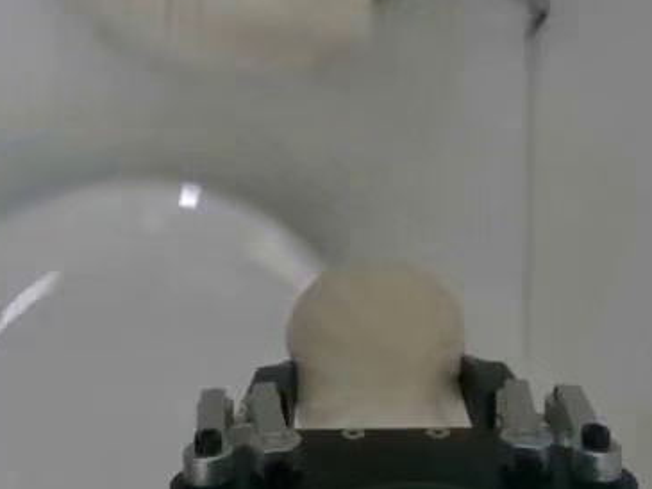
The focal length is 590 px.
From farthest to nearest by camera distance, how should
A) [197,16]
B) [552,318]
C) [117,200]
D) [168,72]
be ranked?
[552,318] > [168,72] > [117,200] > [197,16]

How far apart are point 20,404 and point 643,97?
2.051 ft

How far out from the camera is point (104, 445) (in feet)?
1.293

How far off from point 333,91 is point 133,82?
15.3 cm

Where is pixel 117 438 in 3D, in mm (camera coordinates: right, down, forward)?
(-138, 129, 397)

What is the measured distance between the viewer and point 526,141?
1.793 ft

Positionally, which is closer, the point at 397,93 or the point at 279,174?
the point at 279,174

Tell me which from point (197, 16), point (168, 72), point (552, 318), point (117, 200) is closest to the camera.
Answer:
point (197, 16)

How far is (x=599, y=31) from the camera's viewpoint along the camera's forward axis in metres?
0.580

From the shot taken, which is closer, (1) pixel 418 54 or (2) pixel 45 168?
(2) pixel 45 168

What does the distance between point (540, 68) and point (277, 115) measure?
0.267 metres

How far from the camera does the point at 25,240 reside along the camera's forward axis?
0.370 meters

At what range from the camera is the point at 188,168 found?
430 mm

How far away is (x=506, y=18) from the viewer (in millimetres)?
548

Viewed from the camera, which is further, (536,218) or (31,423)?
(536,218)

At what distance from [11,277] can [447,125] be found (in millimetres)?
357

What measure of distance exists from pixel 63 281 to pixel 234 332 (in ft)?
0.390

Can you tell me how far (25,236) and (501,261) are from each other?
0.379 metres

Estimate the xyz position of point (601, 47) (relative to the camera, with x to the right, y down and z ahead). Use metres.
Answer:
(0.280, -0.200, 0.580)

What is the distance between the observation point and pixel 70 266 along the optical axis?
1.267 feet

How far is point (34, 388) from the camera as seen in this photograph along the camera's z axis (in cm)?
38.0

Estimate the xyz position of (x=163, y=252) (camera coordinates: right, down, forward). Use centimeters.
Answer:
(-11.1, 0.5, 40.8)

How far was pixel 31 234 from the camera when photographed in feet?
1.216
